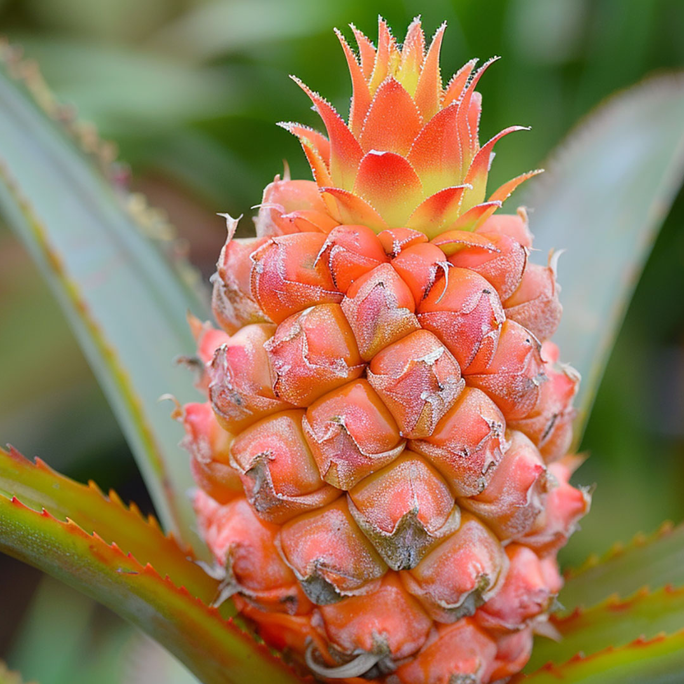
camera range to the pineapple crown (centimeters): 24.5
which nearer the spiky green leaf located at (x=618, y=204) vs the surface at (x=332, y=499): surface at (x=332, y=499)
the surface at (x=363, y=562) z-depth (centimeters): 23.9
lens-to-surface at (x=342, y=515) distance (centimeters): 24.1
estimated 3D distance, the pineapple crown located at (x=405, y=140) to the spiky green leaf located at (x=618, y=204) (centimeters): 11.1
